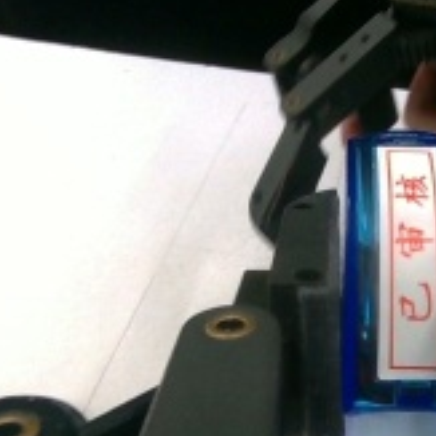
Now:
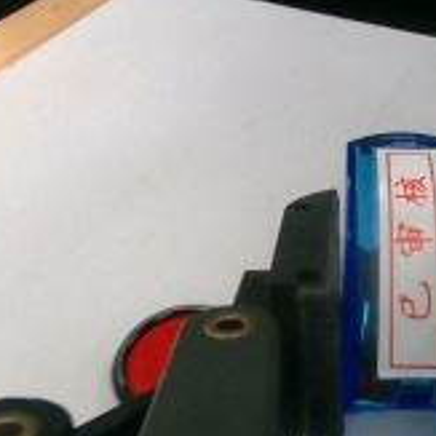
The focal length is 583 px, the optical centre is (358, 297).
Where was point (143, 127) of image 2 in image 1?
out of view
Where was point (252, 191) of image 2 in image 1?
[79, 253]
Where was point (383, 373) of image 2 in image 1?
moved
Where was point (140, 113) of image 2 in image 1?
out of view
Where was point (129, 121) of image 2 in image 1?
out of view
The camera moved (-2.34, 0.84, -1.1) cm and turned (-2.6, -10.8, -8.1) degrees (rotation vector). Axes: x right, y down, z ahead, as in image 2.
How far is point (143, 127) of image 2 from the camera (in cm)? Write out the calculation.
In image 1: out of view, so can't triangulate
Estimated depth: about 41.7 cm
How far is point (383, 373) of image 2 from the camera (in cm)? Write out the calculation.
In image 1: it moved, so can't triangulate
Estimated depth: about 9.5 cm
